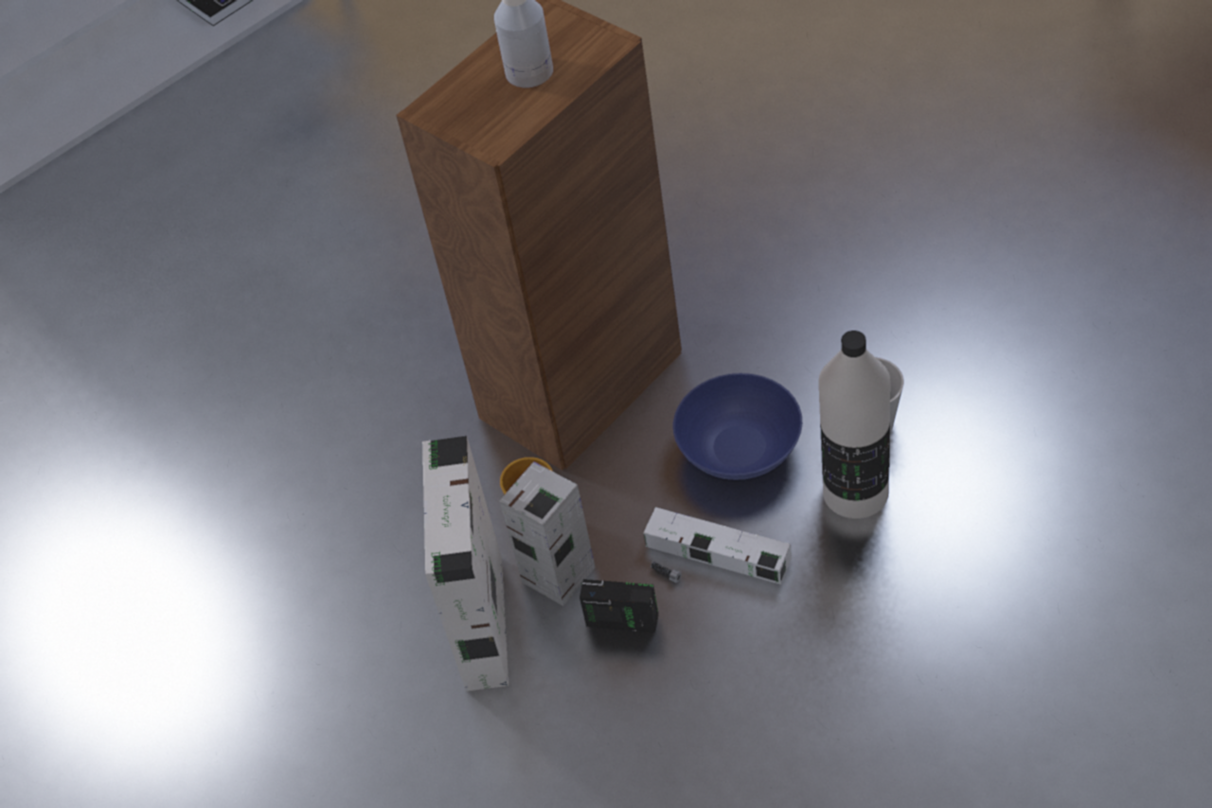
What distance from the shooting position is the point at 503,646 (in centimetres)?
232.1

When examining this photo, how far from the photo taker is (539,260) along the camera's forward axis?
223.4cm

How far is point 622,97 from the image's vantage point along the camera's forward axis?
2.212 m

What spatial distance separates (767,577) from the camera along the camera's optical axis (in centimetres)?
236.9

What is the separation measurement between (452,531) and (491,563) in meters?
0.182

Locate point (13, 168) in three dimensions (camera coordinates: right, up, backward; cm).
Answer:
(-97.5, 38.7, -303.0)

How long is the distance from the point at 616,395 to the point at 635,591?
344mm

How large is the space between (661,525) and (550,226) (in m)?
0.441

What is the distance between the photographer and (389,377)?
266.8 centimetres

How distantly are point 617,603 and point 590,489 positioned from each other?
0.239 m

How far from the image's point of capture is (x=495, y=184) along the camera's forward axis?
2.103 m

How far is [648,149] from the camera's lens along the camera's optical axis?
2.311 metres

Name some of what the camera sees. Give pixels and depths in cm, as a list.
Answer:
- bottle (855, 430): 227.3 cm

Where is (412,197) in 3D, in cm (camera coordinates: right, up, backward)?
(-30.5, 32.6, -289.8)

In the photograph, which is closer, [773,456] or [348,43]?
[773,456]

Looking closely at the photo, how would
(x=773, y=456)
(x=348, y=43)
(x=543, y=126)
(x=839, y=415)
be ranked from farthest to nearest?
(x=348, y=43), (x=773, y=456), (x=839, y=415), (x=543, y=126)

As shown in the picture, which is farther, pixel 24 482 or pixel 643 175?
pixel 24 482

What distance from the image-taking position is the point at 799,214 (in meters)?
2.778
